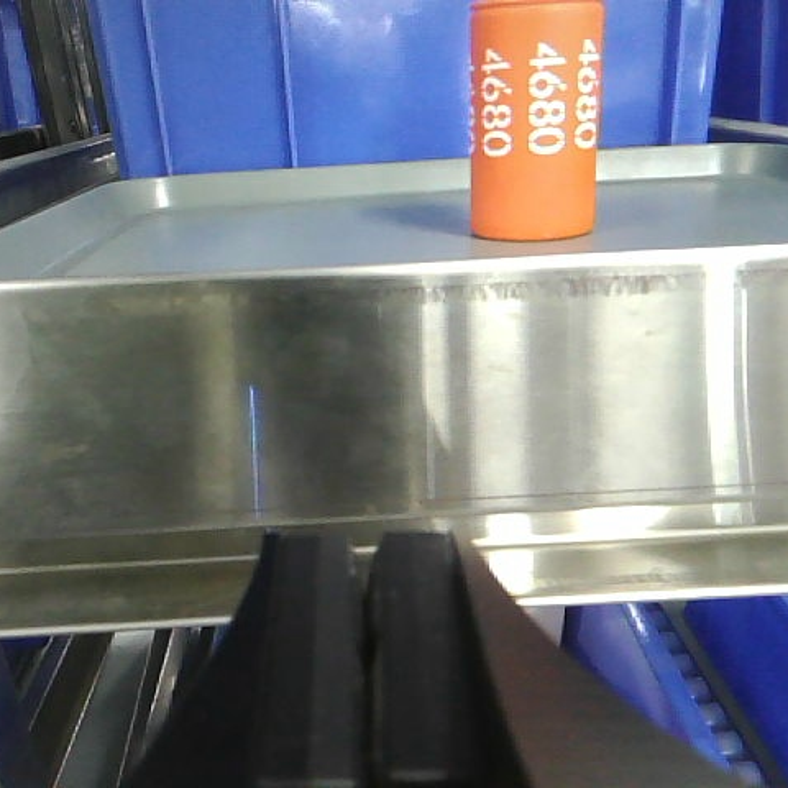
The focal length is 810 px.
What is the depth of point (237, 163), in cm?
44.6
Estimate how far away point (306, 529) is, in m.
0.220
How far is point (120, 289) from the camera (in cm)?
18.7
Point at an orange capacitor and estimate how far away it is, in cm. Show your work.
Pixel: (536, 119)
Edges: (473, 120), (600, 120)
Span in the image = 600 − 473 = 127 px
Real span ≈ 4.4 cm
Depth = focal length × real span ÷ span in the image = 810 × 4.4 ÷ 127 = 28.1 cm
